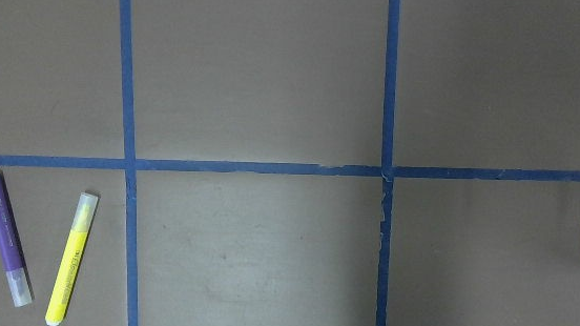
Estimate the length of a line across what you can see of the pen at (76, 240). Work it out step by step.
Physical span ~ 13.4 cm
Opposite edges: (52, 325), (90, 194)
Apparent span = sqrt((90 - 52)**2 + (325 - 194)**2) = 136 px
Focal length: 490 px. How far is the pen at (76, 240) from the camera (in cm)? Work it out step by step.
Depth = focal length * physical span / apparent span = 490 * 13.4 / 136 = 48.3 cm
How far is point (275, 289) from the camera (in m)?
0.47
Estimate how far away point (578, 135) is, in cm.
44.4
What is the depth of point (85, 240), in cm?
46.7
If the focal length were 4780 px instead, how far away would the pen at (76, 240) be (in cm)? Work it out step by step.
Depth = focal length * physical span / apparent span = 4780 * 13.4 / 136 = 471.0 cm
